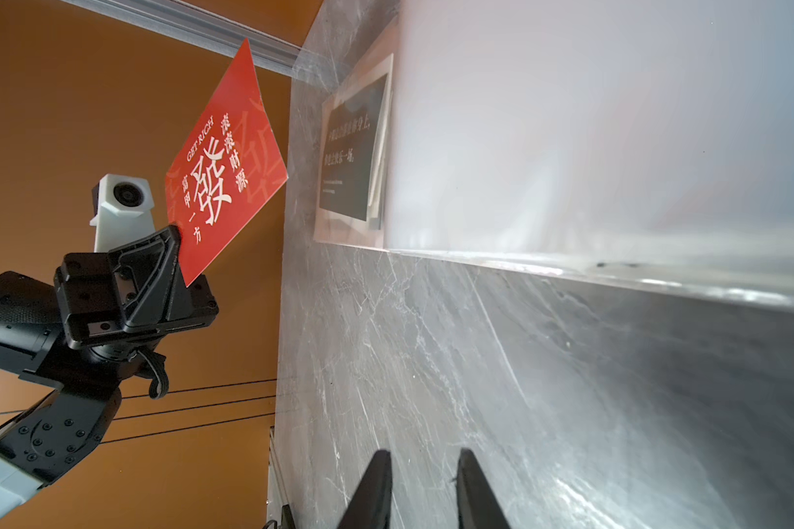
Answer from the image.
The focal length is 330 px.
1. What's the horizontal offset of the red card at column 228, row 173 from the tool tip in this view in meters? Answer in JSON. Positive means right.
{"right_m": -0.129}
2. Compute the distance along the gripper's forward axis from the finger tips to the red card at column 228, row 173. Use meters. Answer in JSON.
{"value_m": 0.158}
